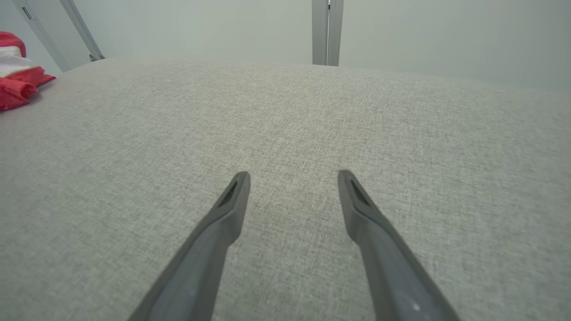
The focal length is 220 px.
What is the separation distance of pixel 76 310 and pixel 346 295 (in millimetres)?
117

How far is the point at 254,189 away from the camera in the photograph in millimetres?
128

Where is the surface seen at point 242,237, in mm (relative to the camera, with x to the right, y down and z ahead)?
(-21, 38, 108)

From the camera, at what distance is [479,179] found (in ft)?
0.398

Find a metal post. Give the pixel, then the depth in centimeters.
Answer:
(323,31), 53.2 centimeters

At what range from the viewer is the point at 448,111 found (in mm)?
174

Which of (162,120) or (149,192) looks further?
(162,120)

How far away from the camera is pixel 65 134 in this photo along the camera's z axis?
0.639 ft

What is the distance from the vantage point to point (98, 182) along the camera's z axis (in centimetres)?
14.5

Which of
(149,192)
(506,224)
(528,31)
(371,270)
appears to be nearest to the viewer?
(371,270)

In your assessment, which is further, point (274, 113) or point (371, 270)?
point (274, 113)

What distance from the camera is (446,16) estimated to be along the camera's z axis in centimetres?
41.9

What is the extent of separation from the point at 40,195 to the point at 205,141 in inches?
4.57

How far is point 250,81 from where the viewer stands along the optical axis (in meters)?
0.240

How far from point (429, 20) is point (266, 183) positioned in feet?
1.711

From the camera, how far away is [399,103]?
0.612ft

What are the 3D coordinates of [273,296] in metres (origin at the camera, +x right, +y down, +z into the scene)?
(-0.005, 0.055, 0.089)

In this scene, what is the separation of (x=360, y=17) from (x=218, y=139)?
48.5cm
